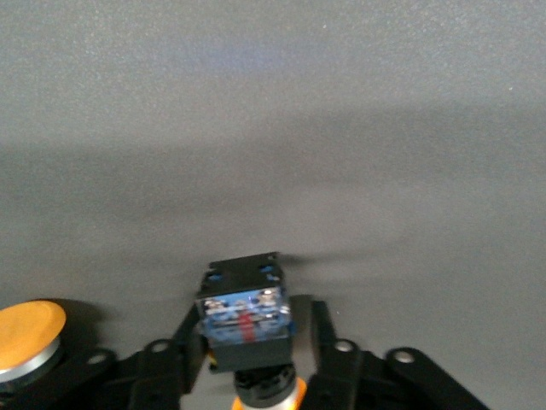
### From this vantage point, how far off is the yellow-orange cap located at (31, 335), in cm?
14.2 cm

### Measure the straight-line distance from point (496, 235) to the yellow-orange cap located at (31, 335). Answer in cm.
21.3 cm

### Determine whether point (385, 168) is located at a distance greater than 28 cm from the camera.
No

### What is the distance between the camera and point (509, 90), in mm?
129 mm

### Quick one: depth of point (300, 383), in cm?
15.7 cm

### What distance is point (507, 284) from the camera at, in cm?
16.1 cm

